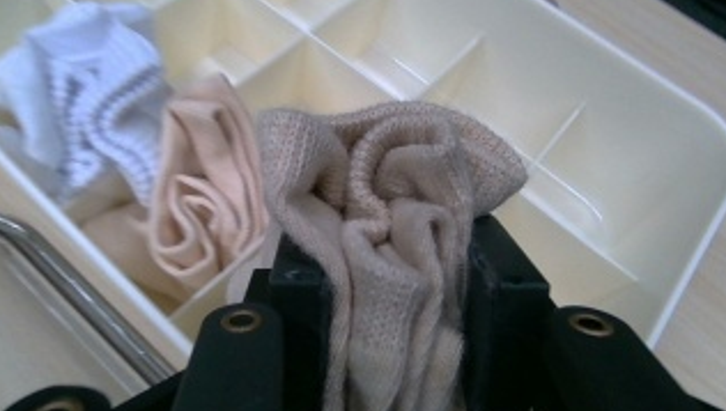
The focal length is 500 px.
From the camera's point of view, is the cream divided box at [655, 111] or the beige knitted sock at [391, 228] farther away? Tell me briefly.
the cream divided box
How far does the beige knitted sock at [391, 228] sit from the cream divided box at [655, 111]? Tell me briefly.
Just about 0.181 metres.
please estimate depth for the spot at [10, 251]
Tell me briefly.
About 0.206 metres.
